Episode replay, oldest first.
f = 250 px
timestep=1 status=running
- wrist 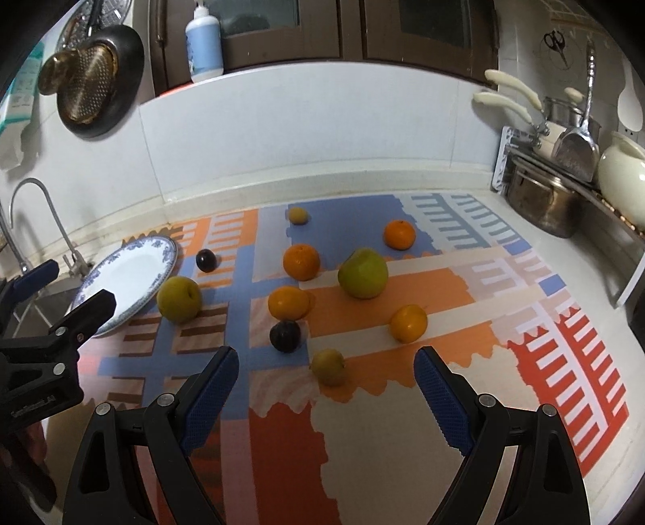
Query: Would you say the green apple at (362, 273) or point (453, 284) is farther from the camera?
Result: point (453, 284)
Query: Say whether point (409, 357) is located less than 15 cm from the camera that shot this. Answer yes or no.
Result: no
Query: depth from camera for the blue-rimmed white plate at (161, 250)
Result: 32.9 cm
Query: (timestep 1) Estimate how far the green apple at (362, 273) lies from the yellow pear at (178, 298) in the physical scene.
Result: 18.0 cm
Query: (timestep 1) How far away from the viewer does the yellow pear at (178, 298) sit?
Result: 21.2 cm
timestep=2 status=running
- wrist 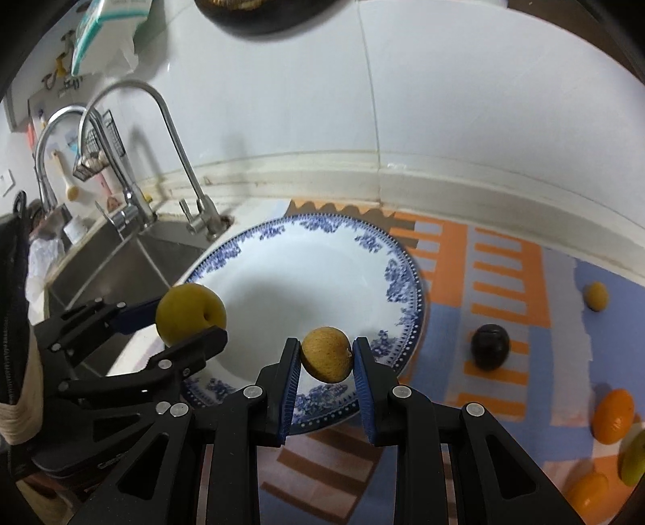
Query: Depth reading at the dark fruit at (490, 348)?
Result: 12.4 cm
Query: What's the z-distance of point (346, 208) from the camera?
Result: 27.5 cm
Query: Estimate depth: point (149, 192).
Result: 51.0 cm
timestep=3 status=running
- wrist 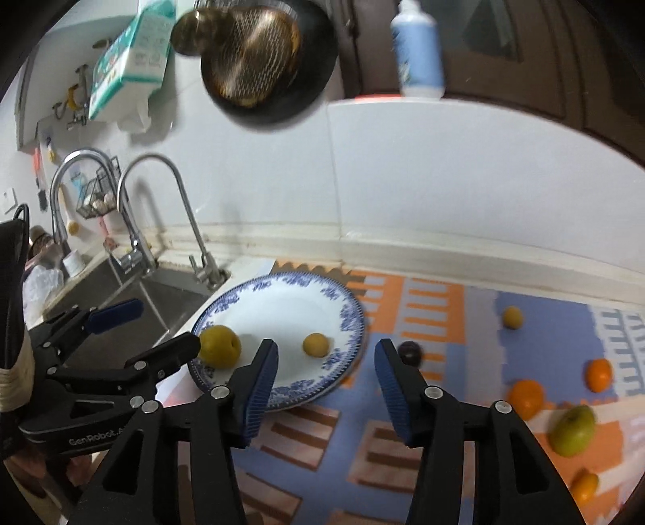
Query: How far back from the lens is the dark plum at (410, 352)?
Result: 22.1 cm
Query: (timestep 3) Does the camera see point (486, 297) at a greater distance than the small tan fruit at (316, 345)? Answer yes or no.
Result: yes
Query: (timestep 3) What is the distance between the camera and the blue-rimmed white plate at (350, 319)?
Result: 28.5 cm
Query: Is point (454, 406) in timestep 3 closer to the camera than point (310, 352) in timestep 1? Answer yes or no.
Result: yes
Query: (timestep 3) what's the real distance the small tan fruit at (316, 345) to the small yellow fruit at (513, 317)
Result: 23.5 cm
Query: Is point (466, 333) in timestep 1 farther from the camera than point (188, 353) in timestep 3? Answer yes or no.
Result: yes
